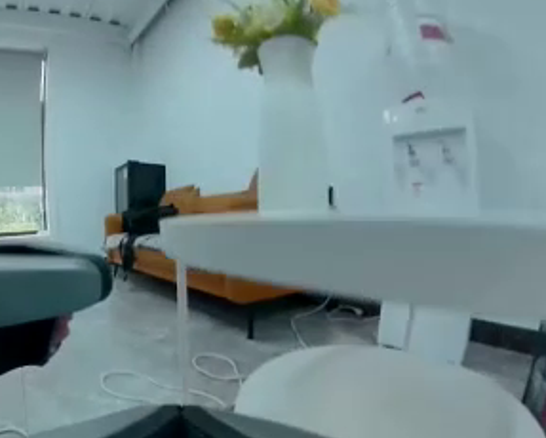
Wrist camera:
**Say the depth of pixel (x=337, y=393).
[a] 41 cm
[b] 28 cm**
a

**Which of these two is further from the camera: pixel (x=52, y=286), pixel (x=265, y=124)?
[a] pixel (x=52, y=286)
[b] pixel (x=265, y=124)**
b

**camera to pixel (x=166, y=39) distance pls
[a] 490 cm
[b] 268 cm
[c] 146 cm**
b

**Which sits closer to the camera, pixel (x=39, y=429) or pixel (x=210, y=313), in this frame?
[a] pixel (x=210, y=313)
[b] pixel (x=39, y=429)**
b

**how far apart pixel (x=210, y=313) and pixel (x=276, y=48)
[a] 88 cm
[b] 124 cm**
b

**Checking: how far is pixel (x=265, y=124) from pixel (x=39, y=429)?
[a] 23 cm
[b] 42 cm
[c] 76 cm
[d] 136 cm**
c

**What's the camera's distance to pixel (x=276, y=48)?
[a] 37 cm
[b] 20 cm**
a

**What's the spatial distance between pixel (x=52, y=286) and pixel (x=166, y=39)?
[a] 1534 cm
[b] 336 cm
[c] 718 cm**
b

